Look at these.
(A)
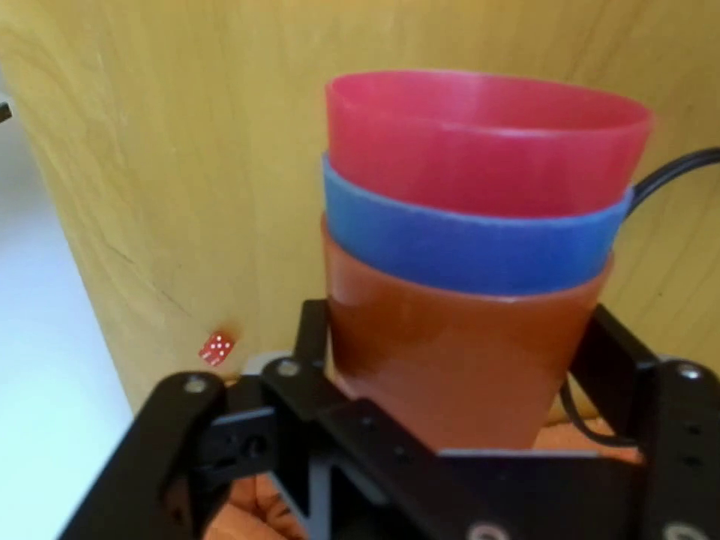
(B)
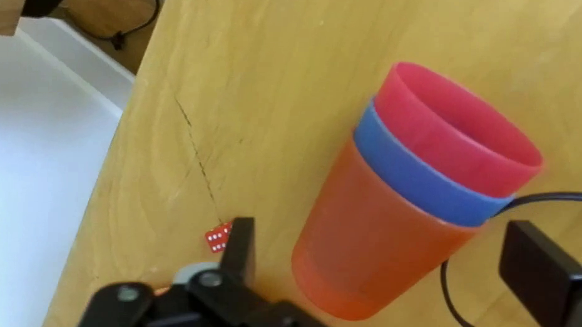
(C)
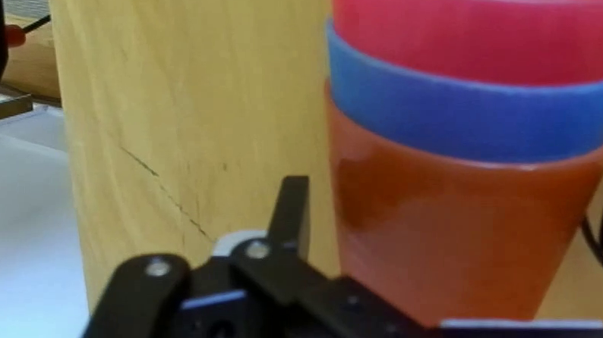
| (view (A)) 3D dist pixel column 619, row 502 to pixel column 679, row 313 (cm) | 18 |
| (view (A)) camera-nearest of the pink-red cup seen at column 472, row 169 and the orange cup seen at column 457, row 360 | pink-red cup |
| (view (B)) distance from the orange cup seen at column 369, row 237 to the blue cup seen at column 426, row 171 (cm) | 4 |
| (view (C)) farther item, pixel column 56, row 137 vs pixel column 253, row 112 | pixel column 56, row 137 |
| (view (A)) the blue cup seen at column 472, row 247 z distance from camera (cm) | 11 |
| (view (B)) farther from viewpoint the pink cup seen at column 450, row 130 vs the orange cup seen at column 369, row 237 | orange cup |
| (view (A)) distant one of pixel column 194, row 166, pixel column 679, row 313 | pixel column 194, row 166 |
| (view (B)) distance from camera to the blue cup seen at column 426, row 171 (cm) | 18 |
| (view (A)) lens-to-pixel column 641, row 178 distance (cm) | 20 |
